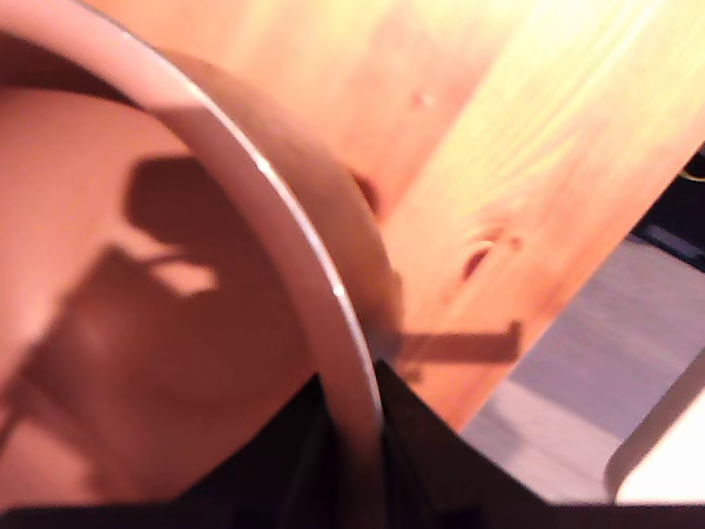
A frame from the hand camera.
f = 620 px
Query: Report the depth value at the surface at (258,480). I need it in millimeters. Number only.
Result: 86
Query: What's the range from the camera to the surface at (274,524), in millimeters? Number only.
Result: 75
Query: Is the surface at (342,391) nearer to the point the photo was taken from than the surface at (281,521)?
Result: no
